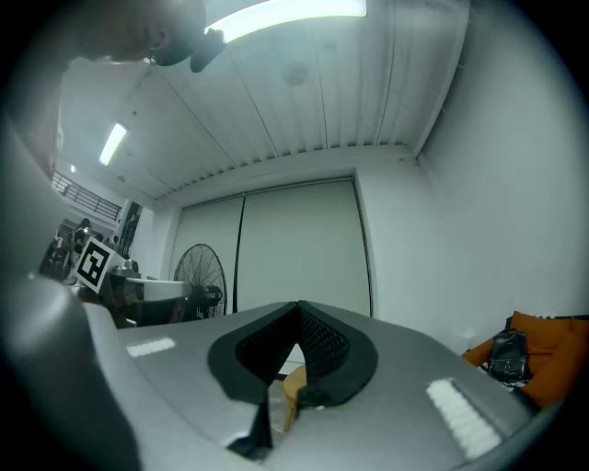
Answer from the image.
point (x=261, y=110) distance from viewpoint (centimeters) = 126.4
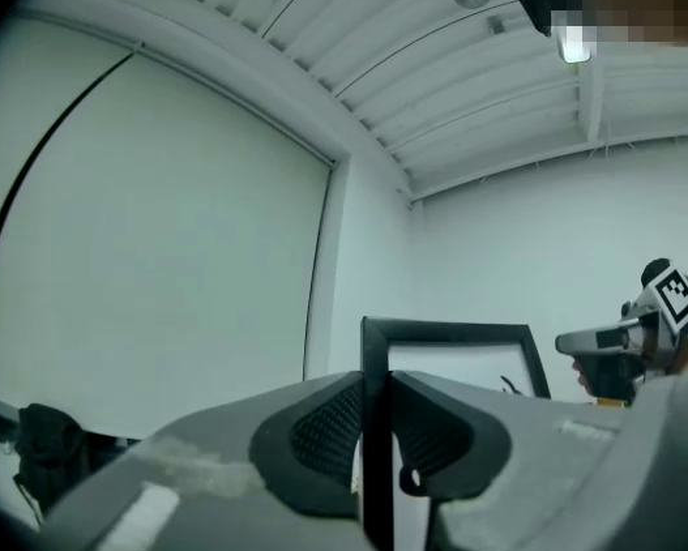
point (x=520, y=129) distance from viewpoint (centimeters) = 107.5
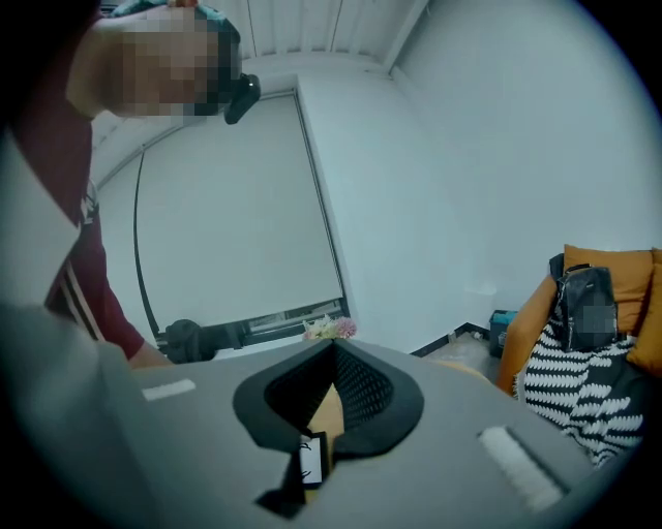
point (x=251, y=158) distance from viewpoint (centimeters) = 101.6
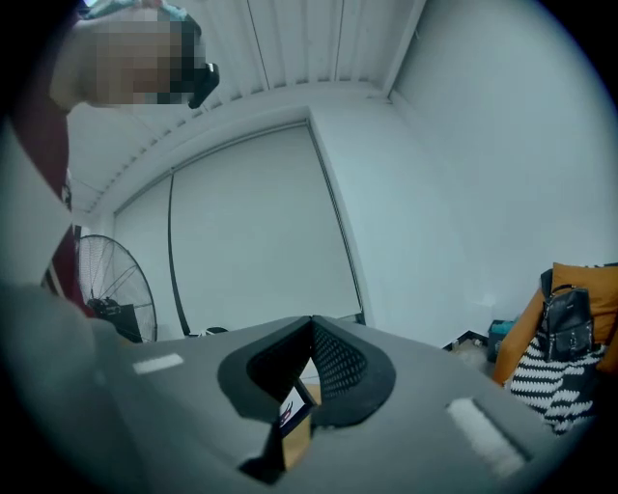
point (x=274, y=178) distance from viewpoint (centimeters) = 126.1
